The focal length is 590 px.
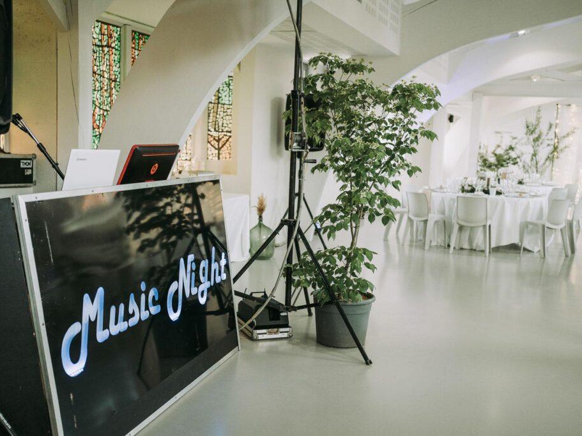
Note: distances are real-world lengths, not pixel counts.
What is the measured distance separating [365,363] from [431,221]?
16.9 ft

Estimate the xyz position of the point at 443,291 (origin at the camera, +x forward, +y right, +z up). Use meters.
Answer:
(5.71, 1.49, -0.72)

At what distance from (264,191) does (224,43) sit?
3.25 m

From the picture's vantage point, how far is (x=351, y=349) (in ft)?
13.0

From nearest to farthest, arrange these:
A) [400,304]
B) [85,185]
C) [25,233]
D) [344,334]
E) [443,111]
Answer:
[25,233] → [85,185] → [344,334] → [400,304] → [443,111]

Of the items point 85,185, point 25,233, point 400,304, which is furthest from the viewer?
point 400,304

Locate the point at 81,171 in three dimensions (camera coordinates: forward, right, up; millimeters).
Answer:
(2744, -978, 218)

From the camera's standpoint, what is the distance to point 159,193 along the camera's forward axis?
299 cm

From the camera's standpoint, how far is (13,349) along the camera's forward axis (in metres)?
2.20

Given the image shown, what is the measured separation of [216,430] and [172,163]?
4.80 feet

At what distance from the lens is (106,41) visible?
7.01 metres

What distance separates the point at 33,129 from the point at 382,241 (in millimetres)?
5105

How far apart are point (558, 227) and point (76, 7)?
21.6 ft

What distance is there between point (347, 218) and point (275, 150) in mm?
4435

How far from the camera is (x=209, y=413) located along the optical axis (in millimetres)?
2945

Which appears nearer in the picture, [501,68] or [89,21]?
[89,21]

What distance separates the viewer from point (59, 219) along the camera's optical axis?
2.31 m

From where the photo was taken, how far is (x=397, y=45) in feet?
24.6

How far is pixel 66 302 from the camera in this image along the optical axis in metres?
2.30

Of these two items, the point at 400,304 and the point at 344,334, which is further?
the point at 400,304

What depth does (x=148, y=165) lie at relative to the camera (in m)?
3.10

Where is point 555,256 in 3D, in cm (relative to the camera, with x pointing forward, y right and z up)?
(800, 363, -53)
